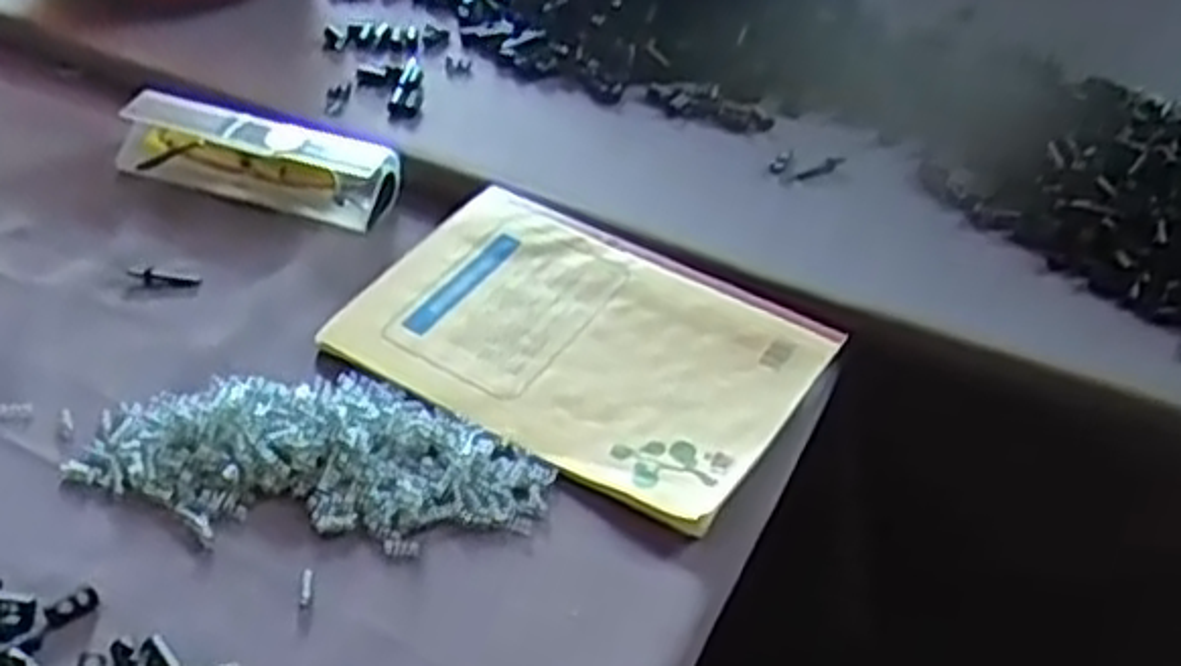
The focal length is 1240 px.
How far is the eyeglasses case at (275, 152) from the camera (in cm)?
68.8
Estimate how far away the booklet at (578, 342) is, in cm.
58.3
